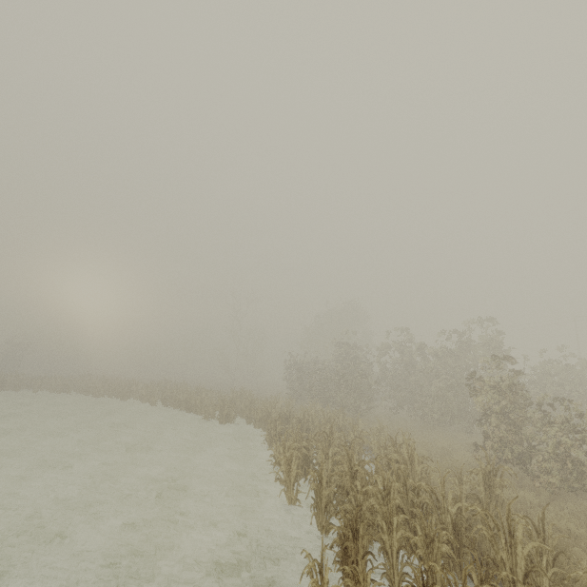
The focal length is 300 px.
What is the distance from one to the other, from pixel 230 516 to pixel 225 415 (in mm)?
11017

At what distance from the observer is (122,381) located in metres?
30.9

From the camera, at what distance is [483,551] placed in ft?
20.7

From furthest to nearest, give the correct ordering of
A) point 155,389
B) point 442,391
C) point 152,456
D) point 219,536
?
point 155,389, point 442,391, point 152,456, point 219,536

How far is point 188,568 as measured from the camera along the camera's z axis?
654cm

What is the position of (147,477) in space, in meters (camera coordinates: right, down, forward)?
(-5.54, 7.09, 11.45)

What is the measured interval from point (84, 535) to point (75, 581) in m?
1.85

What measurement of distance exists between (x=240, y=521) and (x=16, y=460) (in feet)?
34.7

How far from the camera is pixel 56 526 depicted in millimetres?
7811

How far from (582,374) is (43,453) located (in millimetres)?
28999

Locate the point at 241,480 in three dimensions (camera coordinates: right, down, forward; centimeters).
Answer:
(-200, 726, 1151)

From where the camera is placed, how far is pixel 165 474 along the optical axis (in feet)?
38.8

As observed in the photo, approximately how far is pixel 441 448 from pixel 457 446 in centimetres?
153

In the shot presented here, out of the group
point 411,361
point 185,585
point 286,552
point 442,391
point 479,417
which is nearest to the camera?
point 185,585

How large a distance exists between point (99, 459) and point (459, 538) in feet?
45.4

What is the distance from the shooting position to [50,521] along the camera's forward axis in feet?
26.3

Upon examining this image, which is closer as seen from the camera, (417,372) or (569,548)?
(569,548)

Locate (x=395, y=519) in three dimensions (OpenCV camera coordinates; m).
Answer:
(1.93, 4.35, 5.73)

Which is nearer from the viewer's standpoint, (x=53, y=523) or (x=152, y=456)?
(x=53, y=523)

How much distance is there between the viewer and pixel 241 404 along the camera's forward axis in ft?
72.9

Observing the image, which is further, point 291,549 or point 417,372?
point 417,372
